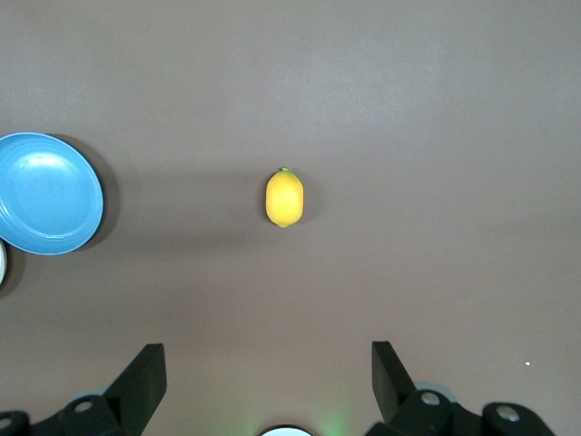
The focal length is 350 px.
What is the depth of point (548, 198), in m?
0.595
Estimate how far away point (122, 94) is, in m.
0.543
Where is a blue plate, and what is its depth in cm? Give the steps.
Position in the image: (51, 194)
Edge pixels: (51, 136), (51, 254)
Size in pixels = 254 − 136 = 118 px
Actual size ≈ 19.3 cm
Depth = focal length × actual size ÷ size in pixels = 350 × 19.3 ÷ 118 = 57.2 cm
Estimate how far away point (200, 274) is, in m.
0.619
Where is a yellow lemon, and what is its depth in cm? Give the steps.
Position in the image: (285, 186)
Edge pixels: (284, 168), (284, 226)
Size in pixels = 226 − 168 = 58 px
Actual size ≈ 9.0 cm
Depth = focal length × actual size ÷ size in pixels = 350 × 9.0 ÷ 58 = 54.3 cm
